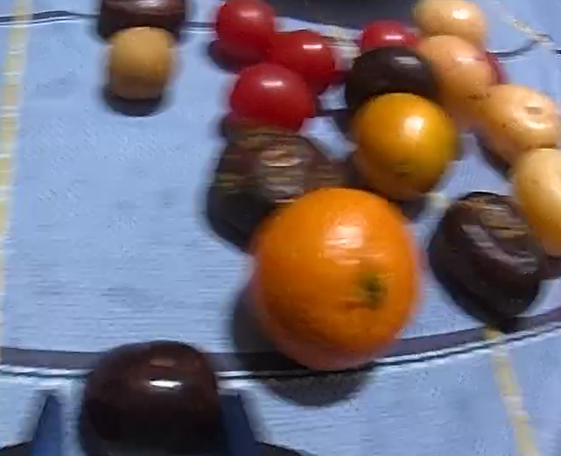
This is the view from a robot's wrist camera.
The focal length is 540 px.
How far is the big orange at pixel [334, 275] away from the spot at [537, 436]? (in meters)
Approx. 0.097 m.
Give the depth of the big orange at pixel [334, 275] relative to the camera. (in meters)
Approx. 0.121 m.
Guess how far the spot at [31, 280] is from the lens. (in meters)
Approx. 0.138 m.
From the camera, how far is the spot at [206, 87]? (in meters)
Approx. 0.211 m.
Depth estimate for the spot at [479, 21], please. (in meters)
Approx. 0.264 m.
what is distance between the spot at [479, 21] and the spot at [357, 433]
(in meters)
Approx. 0.226 m.
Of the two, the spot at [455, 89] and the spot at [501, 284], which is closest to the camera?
The spot at [501, 284].
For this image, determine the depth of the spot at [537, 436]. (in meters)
Approx. 0.153 m.
